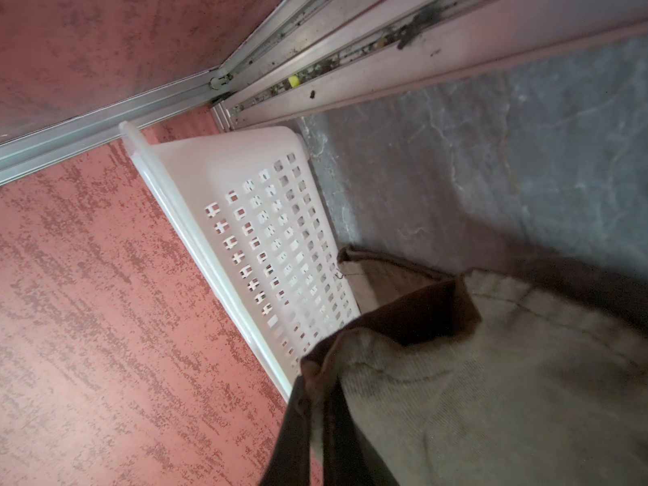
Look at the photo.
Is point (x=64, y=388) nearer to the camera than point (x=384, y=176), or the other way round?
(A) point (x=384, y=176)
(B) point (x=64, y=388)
(A) point (x=384, y=176)

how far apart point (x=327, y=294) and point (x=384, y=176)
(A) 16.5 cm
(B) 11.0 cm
(B) 11.0 cm

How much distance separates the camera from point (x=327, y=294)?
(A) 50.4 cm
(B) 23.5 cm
(B) 23.5 cm

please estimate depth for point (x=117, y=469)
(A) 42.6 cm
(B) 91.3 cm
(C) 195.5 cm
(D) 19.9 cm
(A) 42.6 cm

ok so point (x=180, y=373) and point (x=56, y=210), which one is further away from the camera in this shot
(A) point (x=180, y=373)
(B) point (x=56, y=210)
(A) point (x=180, y=373)

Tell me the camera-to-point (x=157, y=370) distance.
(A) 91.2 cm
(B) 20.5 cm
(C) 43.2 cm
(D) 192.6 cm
(C) 43.2 cm

